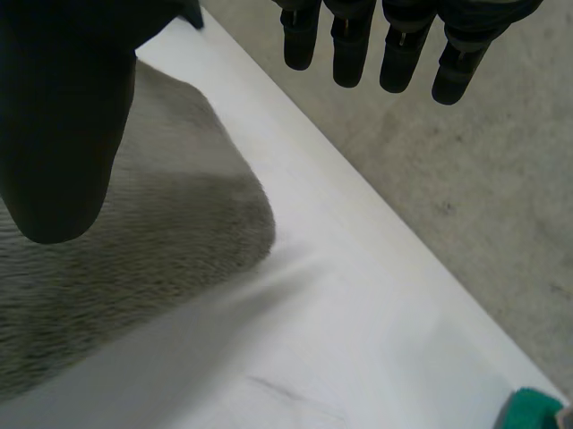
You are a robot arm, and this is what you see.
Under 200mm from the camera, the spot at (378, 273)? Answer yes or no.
No
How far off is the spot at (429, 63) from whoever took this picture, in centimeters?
61.1cm
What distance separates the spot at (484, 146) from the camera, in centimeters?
58.0cm
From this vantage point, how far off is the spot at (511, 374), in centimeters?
47.8cm
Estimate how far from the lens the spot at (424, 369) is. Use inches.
13.3in
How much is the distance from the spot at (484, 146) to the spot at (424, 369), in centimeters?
40.8cm
